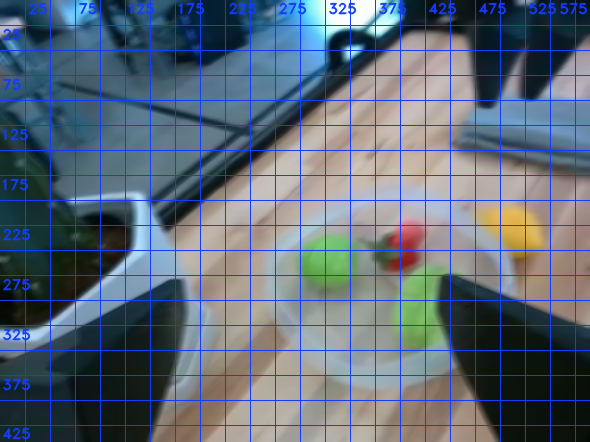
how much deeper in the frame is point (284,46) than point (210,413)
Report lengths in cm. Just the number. 322.4
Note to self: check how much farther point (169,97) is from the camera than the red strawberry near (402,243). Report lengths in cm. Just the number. 293.4
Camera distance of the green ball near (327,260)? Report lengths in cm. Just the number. 34.1
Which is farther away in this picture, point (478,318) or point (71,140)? point (71,140)
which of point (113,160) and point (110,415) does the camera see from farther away point (113,160)
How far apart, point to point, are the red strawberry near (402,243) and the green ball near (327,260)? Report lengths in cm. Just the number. 7.0
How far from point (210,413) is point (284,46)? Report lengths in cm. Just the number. 364.8
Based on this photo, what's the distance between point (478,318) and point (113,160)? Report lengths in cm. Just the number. 294.1
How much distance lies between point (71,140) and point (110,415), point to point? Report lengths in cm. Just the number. 357.6
